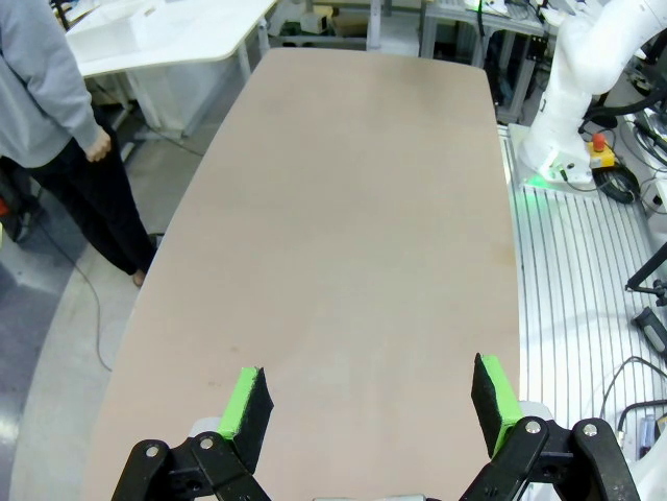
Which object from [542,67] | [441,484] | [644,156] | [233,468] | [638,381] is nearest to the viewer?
[233,468]

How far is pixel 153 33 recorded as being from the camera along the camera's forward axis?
3.714ft

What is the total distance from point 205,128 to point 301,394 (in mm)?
2107

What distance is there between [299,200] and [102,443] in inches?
20.31

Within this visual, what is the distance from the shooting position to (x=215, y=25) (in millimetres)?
1112

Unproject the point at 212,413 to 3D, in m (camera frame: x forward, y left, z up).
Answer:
(0.467, 0.166, -0.212)

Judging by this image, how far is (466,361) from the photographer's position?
0.496 meters

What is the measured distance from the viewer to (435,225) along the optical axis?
62.0 cm

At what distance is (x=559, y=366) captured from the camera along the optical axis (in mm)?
614

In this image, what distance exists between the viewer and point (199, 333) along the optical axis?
532 mm

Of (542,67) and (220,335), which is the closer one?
(220,335)

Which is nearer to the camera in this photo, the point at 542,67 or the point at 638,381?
the point at 638,381

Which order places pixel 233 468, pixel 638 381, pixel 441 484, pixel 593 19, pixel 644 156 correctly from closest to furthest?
pixel 233 468, pixel 441 484, pixel 593 19, pixel 638 381, pixel 644 156

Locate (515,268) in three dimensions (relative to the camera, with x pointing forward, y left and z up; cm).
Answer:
(57.1, -29.6, -1.8)

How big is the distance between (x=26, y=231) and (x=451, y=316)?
2.479m

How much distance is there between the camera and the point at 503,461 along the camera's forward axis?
0.076 meters

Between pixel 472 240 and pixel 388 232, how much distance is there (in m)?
0.143

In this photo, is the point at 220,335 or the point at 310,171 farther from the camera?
the point at 310,171

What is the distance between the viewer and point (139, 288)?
1.592 m

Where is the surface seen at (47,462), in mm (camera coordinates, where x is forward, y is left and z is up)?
(1139, 1266, -903)

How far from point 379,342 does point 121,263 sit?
135.2 cm

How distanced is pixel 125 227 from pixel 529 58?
2096 millimetres

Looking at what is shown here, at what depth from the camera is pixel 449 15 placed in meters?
1.577
